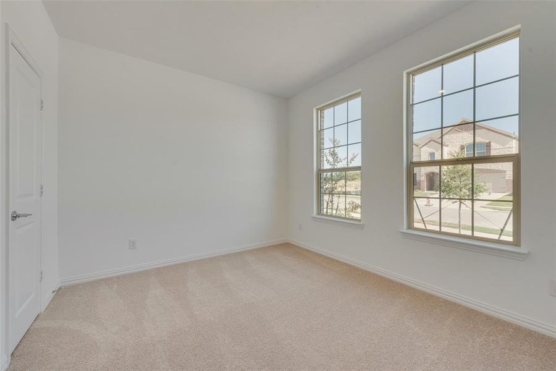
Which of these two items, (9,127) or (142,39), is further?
(142,39)

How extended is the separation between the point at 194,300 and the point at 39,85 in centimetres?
244

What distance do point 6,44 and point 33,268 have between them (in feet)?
5.59

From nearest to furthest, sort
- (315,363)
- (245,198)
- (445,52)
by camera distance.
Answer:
(315,363), (445,52), (245,198)

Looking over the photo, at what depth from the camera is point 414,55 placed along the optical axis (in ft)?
8.50

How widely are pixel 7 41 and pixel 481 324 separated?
4075 mm

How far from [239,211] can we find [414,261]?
2.59m

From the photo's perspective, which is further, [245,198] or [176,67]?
[245,198]

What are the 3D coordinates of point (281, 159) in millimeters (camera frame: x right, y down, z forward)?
(65, -505, 4484)

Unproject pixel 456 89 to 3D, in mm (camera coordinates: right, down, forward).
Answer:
(1823, -973, 2375)

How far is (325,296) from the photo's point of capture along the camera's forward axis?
94.6 inches

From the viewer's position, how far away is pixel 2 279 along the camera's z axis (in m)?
1.46

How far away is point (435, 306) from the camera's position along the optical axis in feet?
7.23

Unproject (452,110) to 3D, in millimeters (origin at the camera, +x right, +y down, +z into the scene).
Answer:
(1800, -768, 2402)

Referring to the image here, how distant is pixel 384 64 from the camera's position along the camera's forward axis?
2.87m

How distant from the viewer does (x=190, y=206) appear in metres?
3.46

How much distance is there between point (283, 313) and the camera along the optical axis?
210 centimetres

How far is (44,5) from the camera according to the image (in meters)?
2.16

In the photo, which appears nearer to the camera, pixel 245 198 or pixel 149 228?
pixel 149 228

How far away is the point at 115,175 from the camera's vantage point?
2.91 m

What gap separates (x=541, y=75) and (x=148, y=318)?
3748mm

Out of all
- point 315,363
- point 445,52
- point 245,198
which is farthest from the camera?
point 245,198

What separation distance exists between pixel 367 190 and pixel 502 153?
1362 mm
